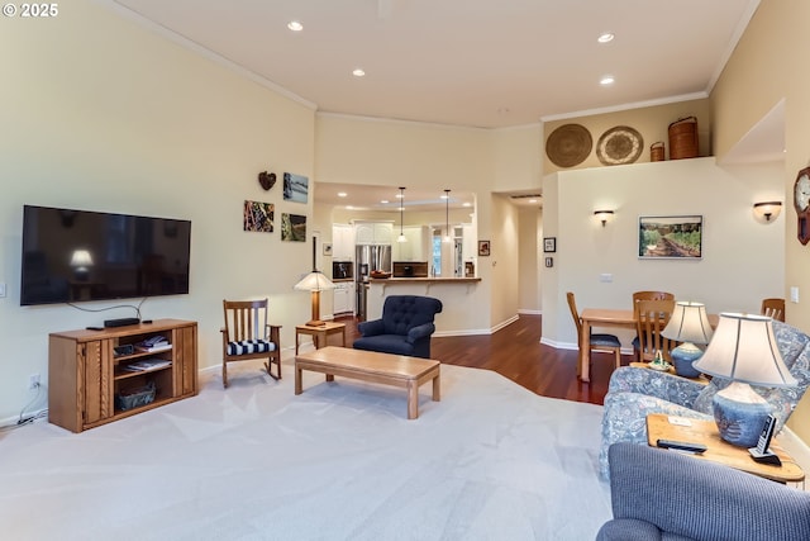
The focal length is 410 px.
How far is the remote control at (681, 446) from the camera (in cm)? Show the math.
Opposite edges: (656, 443), (706, 449)
Actual span across the view ~ 22.3 cm
Span in pixels = sqrt((706 - 656)**2 + (449 - 443)**2) = 50 px
Depth = focal length * actual span / span in pixels = 410 * 22.3 / 50 = 182.9 cm
